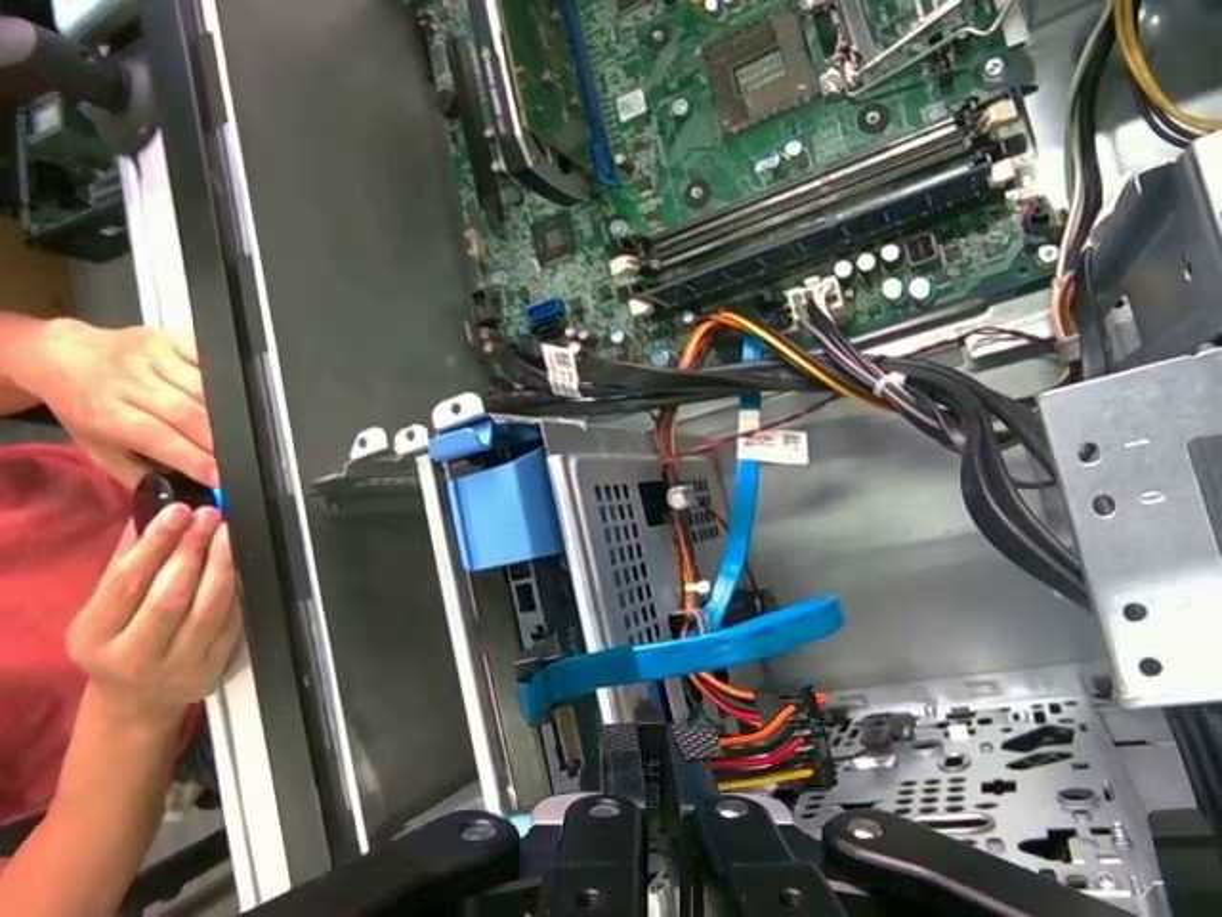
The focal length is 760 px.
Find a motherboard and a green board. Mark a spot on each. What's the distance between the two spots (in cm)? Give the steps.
Motherboard: pixel (669, 161), depth: about 33.3 cm
Green board: pixel (652, 52), depth: about 33.7 cm
Offset in the image plane: about 5.1 cm
Depth offset = 33.7 - 33.3 = 0.4 cm
Straight-line distance = sqrt(offset in the image plane^2 + depth offset^2) = sqrt(5.1^2 + 0.4^2) = 5.1 cm
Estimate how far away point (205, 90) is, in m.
0.240
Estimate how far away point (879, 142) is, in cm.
29.3
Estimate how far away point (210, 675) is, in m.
0.469
